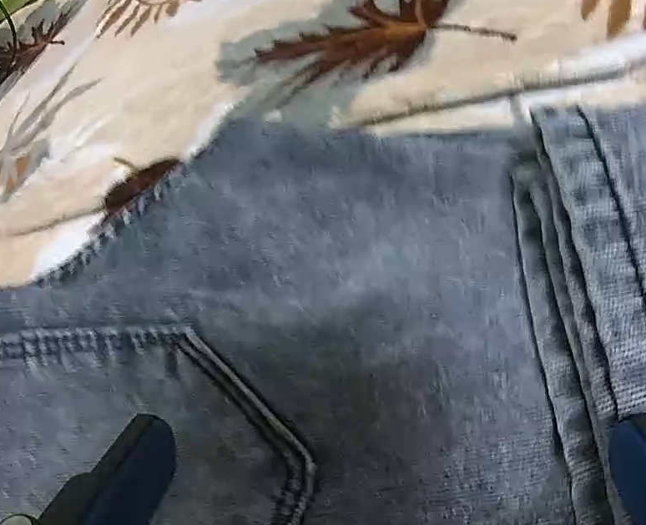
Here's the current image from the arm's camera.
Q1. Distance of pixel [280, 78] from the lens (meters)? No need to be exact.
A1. roughly 0.24 meters

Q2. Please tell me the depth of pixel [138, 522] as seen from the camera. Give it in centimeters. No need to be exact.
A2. roughly 9 centimeters

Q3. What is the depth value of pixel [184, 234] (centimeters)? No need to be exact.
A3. roughly 18 centimeters

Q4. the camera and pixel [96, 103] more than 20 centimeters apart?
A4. yes

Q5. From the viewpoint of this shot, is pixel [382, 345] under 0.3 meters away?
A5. yes

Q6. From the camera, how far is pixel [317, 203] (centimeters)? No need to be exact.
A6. roughly 17 centimeters

